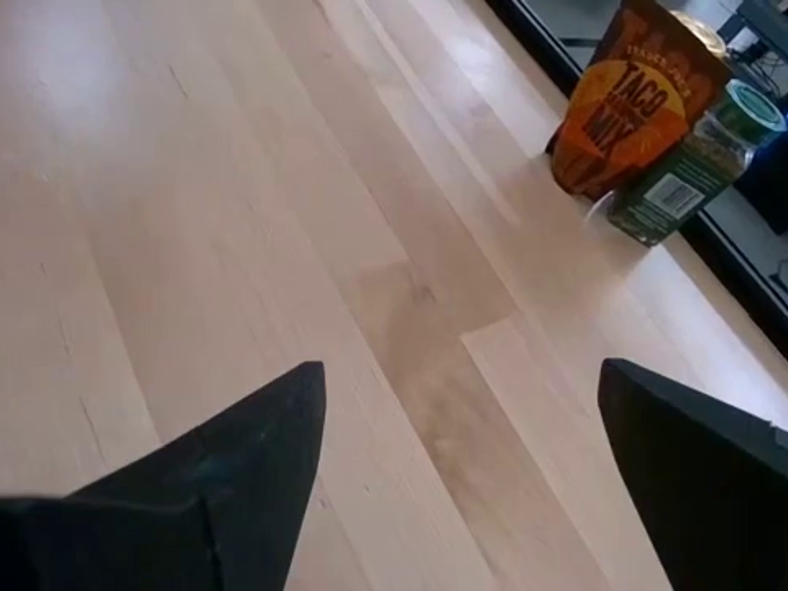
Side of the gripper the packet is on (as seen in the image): right
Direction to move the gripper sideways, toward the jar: right.
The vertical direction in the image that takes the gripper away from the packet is down.
